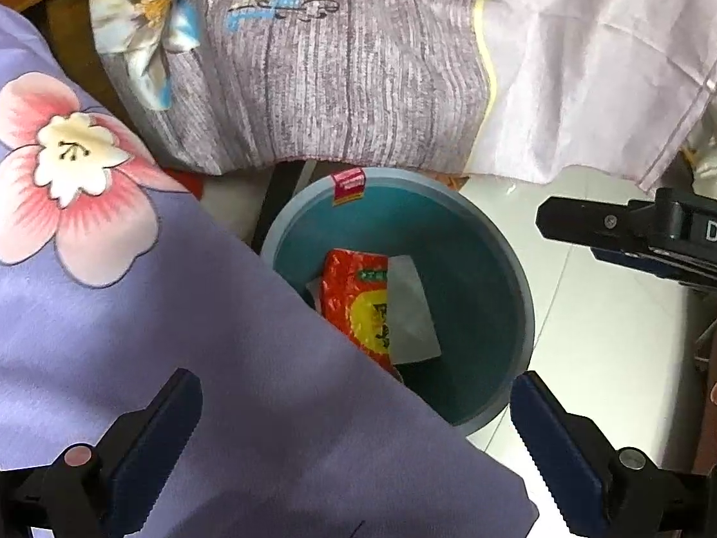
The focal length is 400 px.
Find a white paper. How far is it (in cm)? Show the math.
Position in the image: (413, 310)
Edge pixels: (401, 254), (416, 362)
Apparent size = √((416 - 401)² + (362 - 254)²) = 109 px
Actual size ≈ 12.2 cm
Distance from the camera = focal length · actual size / apparent size = 400 · 12.2 / 109 = 44.8 cm
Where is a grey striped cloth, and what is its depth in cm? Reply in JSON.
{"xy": [365, 11], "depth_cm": 33.6}
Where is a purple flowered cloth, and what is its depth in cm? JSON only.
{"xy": [61, 261], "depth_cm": 16.2}
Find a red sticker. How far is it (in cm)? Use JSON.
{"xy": [349, 186], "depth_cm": 33.0}
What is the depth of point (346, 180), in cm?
32.4
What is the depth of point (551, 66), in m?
0.414
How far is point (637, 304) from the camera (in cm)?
98.4
